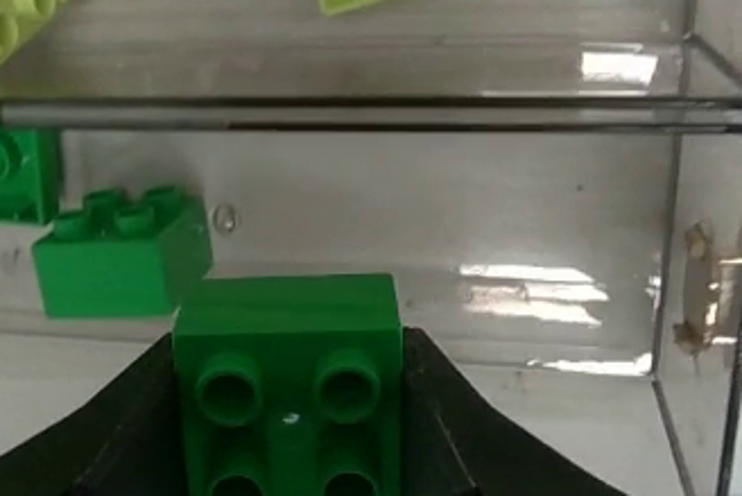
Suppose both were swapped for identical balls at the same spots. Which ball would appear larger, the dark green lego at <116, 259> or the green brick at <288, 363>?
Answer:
the green brick
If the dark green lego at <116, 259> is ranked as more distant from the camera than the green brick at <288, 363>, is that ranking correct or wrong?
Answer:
correct
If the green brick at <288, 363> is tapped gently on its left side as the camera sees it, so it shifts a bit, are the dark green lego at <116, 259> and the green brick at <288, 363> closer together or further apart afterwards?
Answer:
further apart
